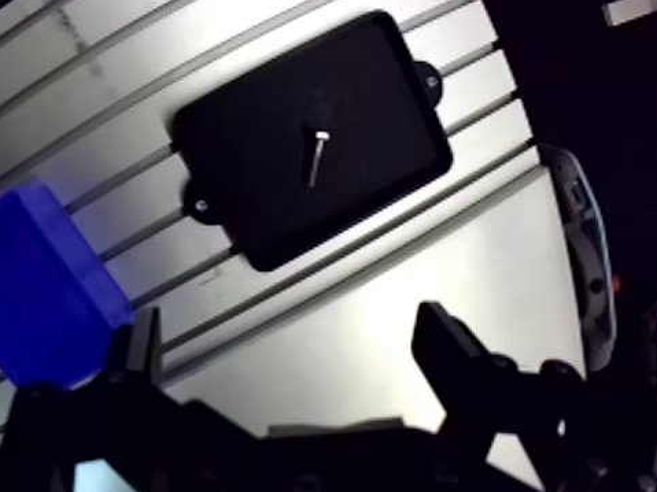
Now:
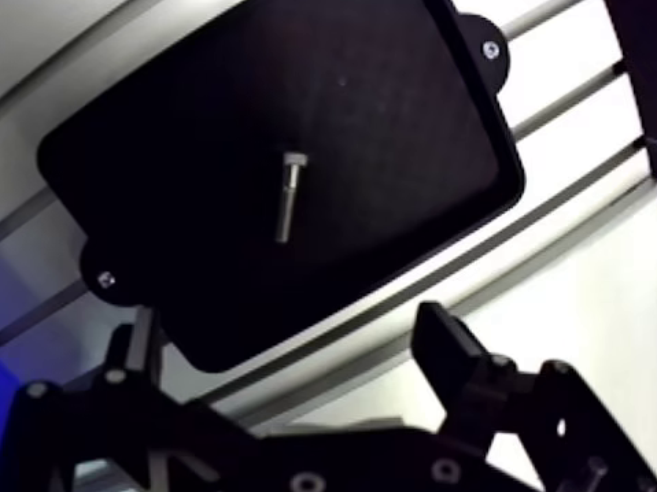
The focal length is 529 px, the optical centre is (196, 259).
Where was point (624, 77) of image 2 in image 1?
[518, 100]
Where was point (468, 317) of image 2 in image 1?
[421, 247]
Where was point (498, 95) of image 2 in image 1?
[435, 108]
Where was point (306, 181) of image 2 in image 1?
[326, 151]
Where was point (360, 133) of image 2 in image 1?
[356, 126]
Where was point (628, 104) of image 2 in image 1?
[522, 117]
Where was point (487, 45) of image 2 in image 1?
[429, 79]
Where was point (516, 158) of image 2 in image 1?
[447, 147]
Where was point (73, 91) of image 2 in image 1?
[193, 87]
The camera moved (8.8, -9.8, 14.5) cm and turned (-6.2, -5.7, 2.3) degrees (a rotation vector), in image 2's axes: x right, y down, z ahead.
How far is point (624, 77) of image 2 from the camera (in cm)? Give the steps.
Match in image 1: (518, 100)
Lens distortion: too large to triangulate
Depth ≈ 21.1 cm
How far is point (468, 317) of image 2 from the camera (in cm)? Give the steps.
Match in image 1: (421, 247)
Lens distortion: too large to triangulate
Depth ≈ 26.8 cm
